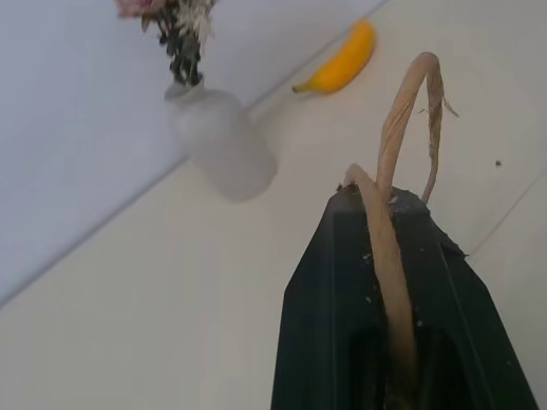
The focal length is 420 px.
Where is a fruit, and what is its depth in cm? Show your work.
Location: (340, 70)
Edge pixels: (332, 57), (353, 78)
Size in the image = sqrt((353 - 332)^2 + (78 - 57)^2) = 30 px
Real size ≈ 4.1 cm
Distance from the camera = focal length * real size / size in the image = 420 * 4.1 / 30 = 57.4 cm
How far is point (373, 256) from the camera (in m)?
0.066
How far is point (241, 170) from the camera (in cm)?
47.1
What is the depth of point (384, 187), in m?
0.081
